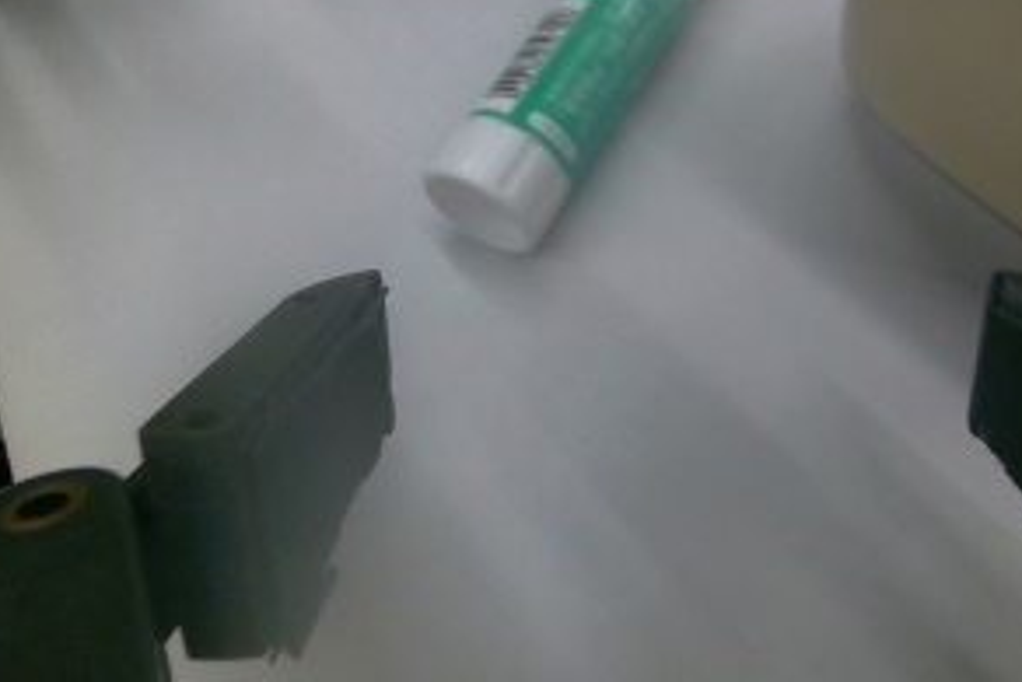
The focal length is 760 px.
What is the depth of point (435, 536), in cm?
13.0
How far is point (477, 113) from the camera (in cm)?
14.7
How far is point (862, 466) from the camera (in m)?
0.12
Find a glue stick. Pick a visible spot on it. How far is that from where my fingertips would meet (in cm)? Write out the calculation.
Where the fingertips would meet: pixel (671, 305), depth ≈ 11.2 cm
Glue stick: pixel (516, 155), depth ≈ 14.0 cm
Ahead = object depth - fingertip depth = 14.0 - 11.2 = 2.8 cm
Right of the fingertips ≈ -2.6 cm
Down from the fingertips ≈ -2.6 cm
Total distance = √(ahead² + right² + down²) = √(2.8² + (-2.6)² + (-2.6)²) = 4.6 cm
